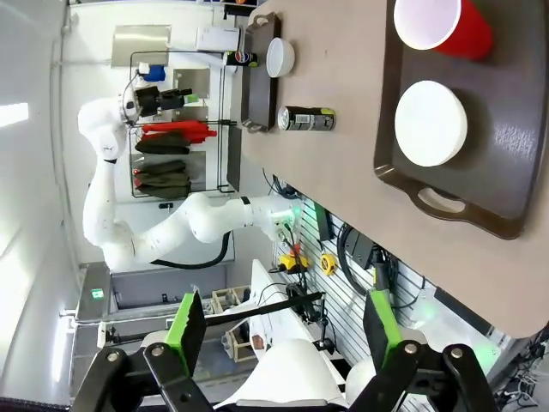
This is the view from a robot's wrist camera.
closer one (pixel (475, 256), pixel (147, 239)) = pixel (475, 256)
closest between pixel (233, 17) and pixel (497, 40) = pixel (497, 40)
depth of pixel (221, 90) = 396.4 centimetres
